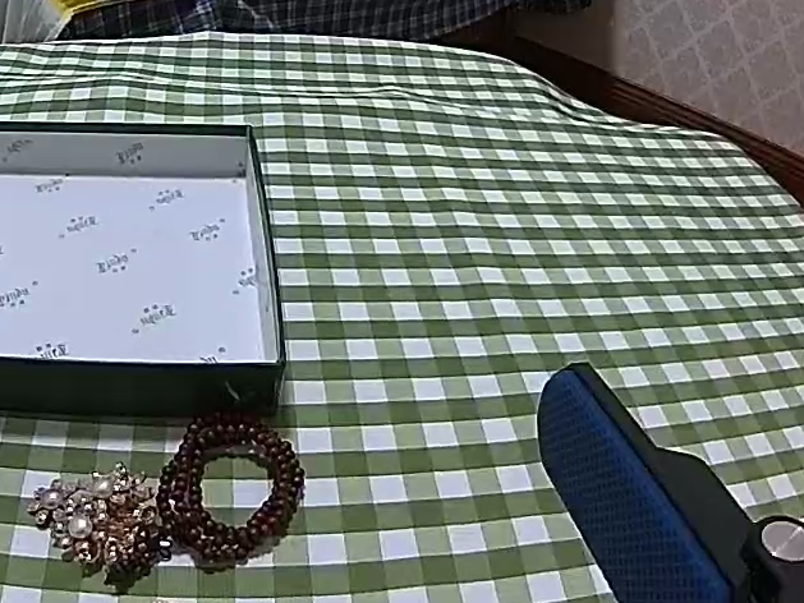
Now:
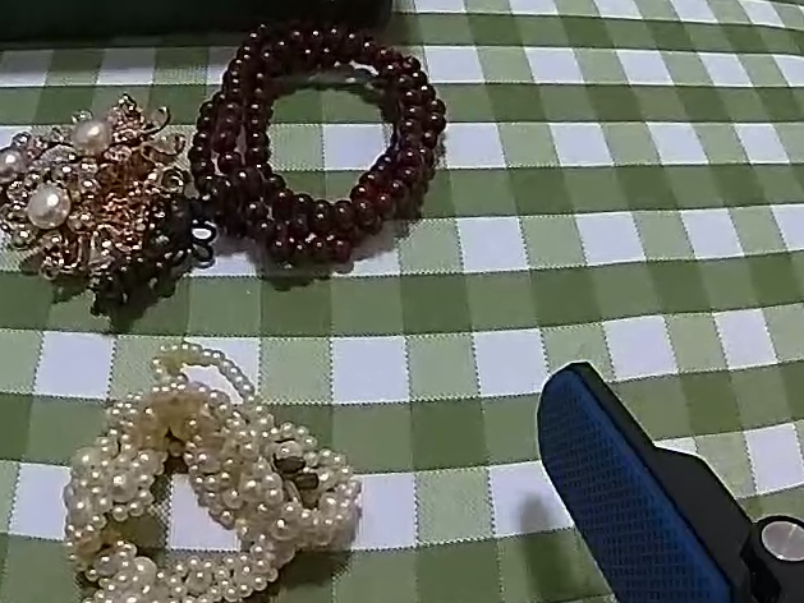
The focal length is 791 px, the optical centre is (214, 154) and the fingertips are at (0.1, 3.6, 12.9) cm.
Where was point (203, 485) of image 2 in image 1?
out of view
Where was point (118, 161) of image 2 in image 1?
[117, 502]
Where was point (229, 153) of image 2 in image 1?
[180, 500]
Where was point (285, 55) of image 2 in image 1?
[212, 439]
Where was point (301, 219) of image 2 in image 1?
[219, 537]
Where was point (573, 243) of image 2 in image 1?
[375, 548]
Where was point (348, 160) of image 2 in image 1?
[247, 502]
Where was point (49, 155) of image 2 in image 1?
[76, 495]
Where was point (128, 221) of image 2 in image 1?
[125, 536]
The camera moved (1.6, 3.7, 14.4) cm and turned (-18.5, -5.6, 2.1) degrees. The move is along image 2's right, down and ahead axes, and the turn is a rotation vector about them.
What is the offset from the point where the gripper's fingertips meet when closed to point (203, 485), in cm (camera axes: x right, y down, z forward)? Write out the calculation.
Same point in image 1: out of view, so can't triangulate
Depth by eye ≈ 12.8 cm
Right of the camera ≈ -0.2 cm
Down from the camera ≈ 5.7 cm
Offset = (right, down, depth) - fingertips = (-0.2, 5.7, 12.8) - (0.1, 3.6, 12.9) = (-0.3, 2.1, -0.1) cm
Is that point where the fingertips would close? no
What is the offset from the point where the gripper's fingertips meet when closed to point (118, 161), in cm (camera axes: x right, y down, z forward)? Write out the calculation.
Same point in image 1: (117, 502)
Lens distortion: too large to triangulate
Depth by eye ≈ 17.0 cm
Right of the camera = (x - centre x) · depth / focal length = (118 - 214) · 17.0 / 791 = -2.1 cm
Down from the camera = (y - centre y) · depth / focal length = (161 - 154) · 17.0 / 791 = 0.2 cm
Offset = (right, down, depth) - fingertips = (-2.1, 0.2, 17.0) - (0.1, 3.6, 12.9) = (-2.2, -3.4, 4.1) cm
Is that point where the fingertips would close? no
